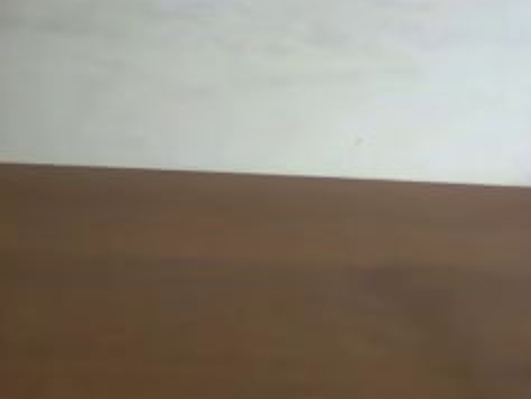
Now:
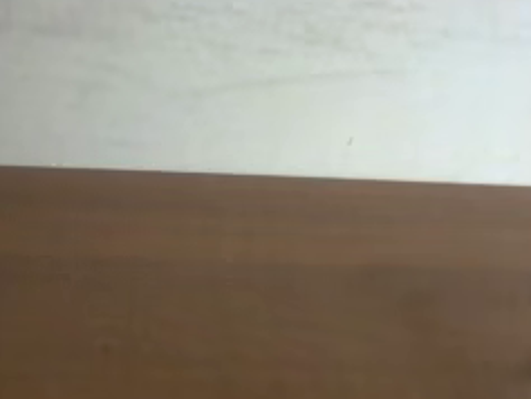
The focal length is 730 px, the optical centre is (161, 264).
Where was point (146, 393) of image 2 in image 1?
[153, 392]
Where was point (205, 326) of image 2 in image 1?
[212, 325]
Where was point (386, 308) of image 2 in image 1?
[394, 308]
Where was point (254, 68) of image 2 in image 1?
[262, 67]
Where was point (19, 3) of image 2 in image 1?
[27, 0]
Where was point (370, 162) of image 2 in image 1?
[378, 162]
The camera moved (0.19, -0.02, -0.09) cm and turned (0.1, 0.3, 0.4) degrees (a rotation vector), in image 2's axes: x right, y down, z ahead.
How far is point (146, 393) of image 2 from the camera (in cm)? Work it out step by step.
Same point in image 1: (153, 392)
Lens distortion: small
With the camera's turn undone = (153, 392) rotated by (-0.1, -0.3, -0.4) degrees = (150, 393)
Shift in x = 150 - 146 = 4 px, too small to triangulate
Depth by eye ≈ 37.8 cm
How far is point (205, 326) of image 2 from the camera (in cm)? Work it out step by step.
Same point in image 1: (212, 325)
Lens distortion: small
With the camera's turn undone = (212, 325) rotated by (-0.1, -0.3, -0.4) degrees = (209, 326)
Shift in x = 209 - 205 = 4 px, too small to triangulate
Depth by eye ≈ 43.3 cm
